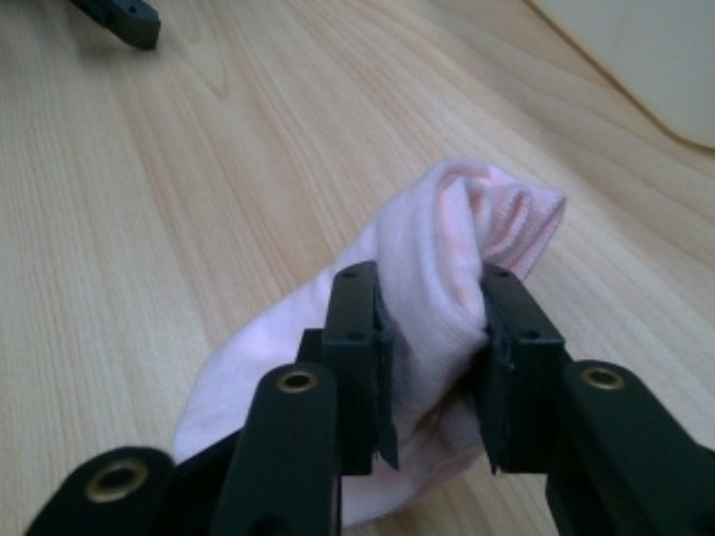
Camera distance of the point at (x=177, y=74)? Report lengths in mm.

229 mm

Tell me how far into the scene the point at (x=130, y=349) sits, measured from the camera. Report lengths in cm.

15.7 cm

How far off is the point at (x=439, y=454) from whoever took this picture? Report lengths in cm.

9.6 cm

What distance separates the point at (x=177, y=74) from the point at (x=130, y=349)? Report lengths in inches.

5.4 in

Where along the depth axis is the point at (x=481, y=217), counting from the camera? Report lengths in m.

0.099 m

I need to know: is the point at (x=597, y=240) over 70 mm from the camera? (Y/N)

Y

